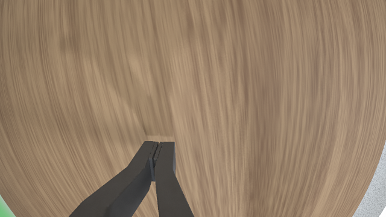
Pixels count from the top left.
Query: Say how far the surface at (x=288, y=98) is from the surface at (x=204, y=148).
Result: 7.6 cm
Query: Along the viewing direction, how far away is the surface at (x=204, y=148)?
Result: 12.9 cm
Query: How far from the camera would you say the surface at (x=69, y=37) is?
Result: 10.5 cm
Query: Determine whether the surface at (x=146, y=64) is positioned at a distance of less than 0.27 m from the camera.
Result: Yes
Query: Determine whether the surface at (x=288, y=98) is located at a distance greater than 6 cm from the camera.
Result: Yes
